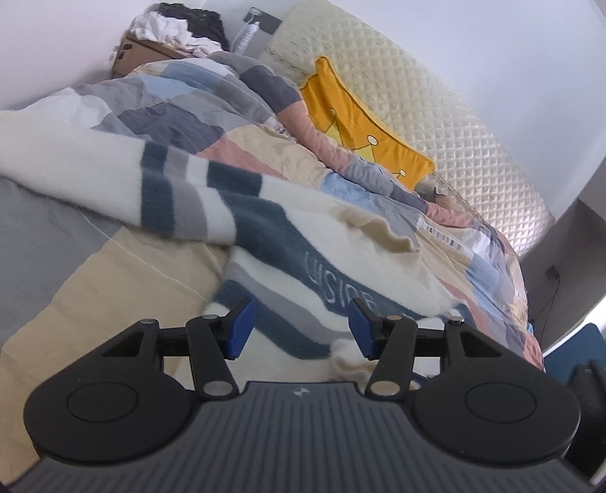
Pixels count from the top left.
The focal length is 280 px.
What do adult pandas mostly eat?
Adult pandas mostly eat bamboo.
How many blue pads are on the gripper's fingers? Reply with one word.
Two
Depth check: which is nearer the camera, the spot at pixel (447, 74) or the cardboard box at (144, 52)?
The cardboard box at (144, 52)
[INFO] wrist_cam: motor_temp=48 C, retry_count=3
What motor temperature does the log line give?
48 C
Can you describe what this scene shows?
A black gripper with blue pads reaches over a bed with patchwork-style bedding, where a cream top with dark and grey stripes is spread out. A quilted cream headboard stands behind it with a yellow item in front, and a brown box with cloth on it sits near the far side.
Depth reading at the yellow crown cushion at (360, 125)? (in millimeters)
1005 millimeters
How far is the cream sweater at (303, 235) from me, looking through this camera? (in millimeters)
387 millimeters
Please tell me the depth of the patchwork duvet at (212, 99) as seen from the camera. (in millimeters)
611 millimeters
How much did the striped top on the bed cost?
The photo can't tell me what the striped top cost.
